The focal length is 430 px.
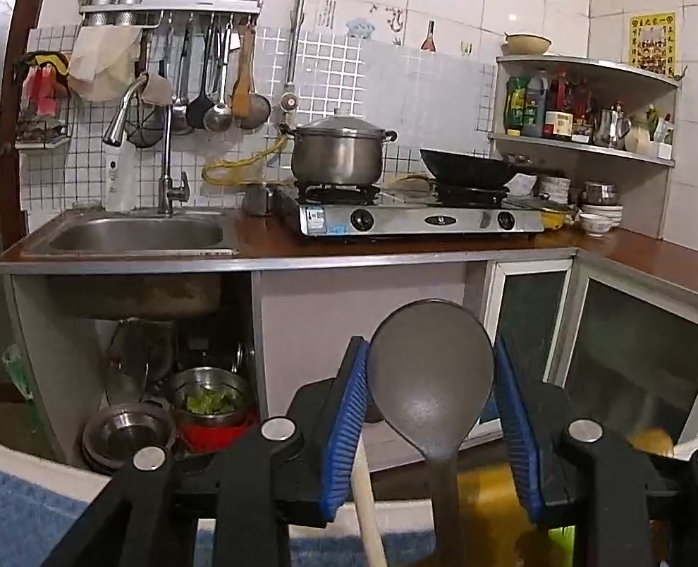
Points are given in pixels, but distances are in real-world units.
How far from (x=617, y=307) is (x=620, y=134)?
694 millimetres

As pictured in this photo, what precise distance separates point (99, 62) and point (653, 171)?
1970 millimetres

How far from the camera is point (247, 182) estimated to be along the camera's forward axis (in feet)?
4.42

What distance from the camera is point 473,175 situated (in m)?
1.19

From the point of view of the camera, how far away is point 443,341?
0.365ft

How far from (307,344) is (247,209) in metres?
0.53

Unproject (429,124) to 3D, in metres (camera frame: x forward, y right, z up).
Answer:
(1.516, 0.288, 0.588)

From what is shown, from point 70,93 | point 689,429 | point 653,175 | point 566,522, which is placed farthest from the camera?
point 653,175

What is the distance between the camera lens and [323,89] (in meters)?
1.35

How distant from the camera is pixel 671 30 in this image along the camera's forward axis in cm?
115.2

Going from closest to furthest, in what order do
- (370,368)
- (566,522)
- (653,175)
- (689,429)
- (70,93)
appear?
(566,522) < (370,368) < (689,429) < (70,93) < (653,175)

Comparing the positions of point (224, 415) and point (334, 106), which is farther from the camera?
point (334, 106)

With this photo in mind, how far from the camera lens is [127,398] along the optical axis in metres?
1.24

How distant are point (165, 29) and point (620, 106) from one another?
164.4 cm

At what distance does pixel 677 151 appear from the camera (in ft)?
4.11

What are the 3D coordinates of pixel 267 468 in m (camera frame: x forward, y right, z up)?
(0.069, -0.015, -0.032)

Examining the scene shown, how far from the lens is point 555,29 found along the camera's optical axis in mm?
1528

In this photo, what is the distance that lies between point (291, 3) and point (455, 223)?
0.91m

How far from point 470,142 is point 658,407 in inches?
46.58

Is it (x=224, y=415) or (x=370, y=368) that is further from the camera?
(x=224, y=415)

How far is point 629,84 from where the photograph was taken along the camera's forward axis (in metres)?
1.32

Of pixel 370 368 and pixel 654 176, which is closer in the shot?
pixel 370 368

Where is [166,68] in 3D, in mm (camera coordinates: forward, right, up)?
(1144, -592, 631)
